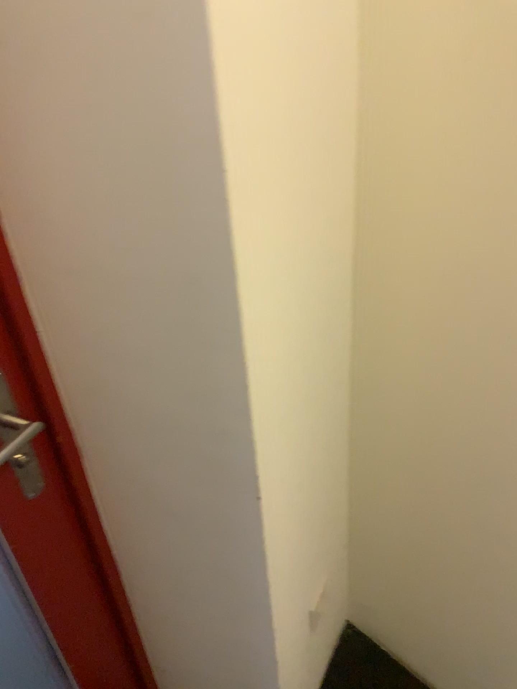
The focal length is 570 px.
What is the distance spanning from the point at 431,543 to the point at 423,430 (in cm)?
27

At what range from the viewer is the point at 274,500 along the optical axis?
84 centimetres

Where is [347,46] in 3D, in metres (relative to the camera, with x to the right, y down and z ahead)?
(0.12, -0.38, 0.75)

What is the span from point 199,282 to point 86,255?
0.48 ft

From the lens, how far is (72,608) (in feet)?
3.29

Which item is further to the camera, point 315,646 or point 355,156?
point 315,646

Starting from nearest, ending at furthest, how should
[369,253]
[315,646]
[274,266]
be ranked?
[274,266] < [369,253] < [315,646]

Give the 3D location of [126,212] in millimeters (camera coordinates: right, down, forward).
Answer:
(-136, -130, 595)

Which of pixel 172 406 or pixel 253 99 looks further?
pixel 172 406

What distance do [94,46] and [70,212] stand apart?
0.18 metres

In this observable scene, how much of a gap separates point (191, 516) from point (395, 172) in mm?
589

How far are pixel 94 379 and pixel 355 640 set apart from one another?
1.13 metres

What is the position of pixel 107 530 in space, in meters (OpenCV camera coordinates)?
(-0.26, 0.34, 0.99)

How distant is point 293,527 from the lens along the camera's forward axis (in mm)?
961

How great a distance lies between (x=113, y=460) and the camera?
867mm

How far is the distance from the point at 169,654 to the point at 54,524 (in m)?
0.45

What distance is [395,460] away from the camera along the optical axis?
3.62 ft

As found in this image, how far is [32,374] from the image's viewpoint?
794mm

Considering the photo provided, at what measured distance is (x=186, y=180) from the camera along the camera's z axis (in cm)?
54

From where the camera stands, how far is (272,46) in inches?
22.2

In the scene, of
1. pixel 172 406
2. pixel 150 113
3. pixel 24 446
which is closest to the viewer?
pixel 150 113

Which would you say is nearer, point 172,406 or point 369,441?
point 172,406

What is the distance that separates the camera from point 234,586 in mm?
913
